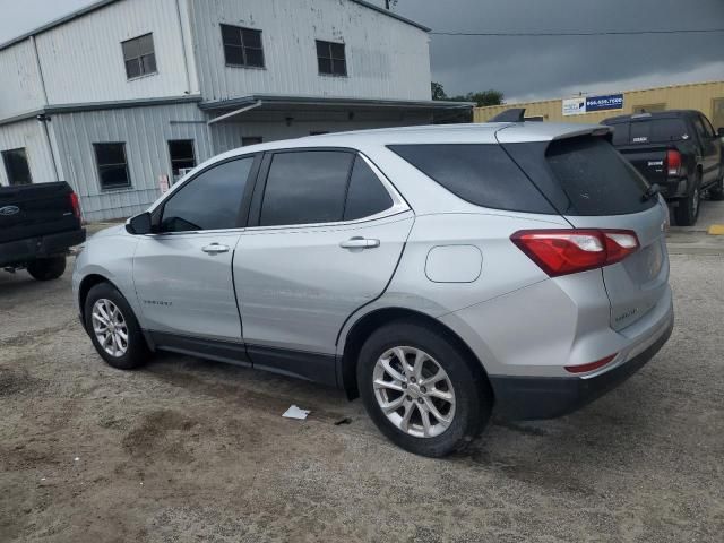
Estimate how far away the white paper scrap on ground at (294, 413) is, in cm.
384.2
